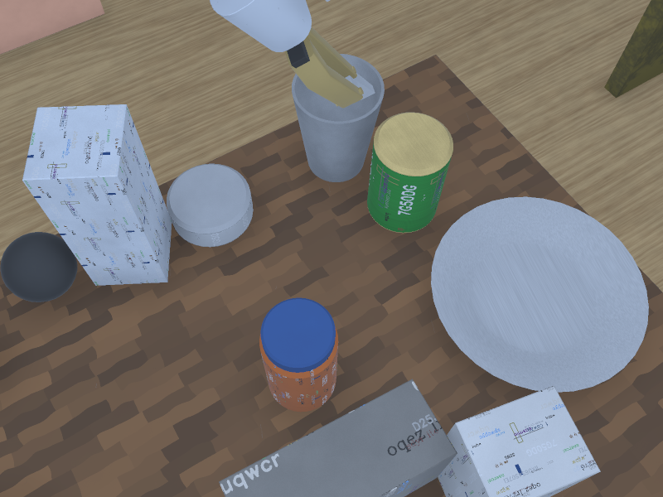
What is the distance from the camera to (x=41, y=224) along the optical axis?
4.665 feet

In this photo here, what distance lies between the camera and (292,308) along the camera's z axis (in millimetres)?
509

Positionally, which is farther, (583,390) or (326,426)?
(583,390)

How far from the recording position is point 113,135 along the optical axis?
0.511 metres

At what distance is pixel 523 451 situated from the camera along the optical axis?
1.485ft

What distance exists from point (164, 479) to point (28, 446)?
0.410 feet

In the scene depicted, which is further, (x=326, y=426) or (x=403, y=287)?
(x=403, y=287)

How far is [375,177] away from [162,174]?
3.162ft

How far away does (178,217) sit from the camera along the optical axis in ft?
2.130

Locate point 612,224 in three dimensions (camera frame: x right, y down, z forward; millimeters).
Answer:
(617, -54, 1439)

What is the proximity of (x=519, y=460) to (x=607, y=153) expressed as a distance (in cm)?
125.4

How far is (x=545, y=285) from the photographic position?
0.652m

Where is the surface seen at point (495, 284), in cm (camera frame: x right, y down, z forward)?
(16.3, 3.6, 65.2)

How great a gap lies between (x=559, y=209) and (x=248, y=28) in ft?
1.485

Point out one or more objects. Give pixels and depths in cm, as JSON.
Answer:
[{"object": "plate", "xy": [539, 294], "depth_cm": 64.7}]

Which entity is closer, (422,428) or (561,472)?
(561,472)

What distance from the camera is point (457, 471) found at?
0.498 m

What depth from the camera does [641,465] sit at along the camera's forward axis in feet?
1.879
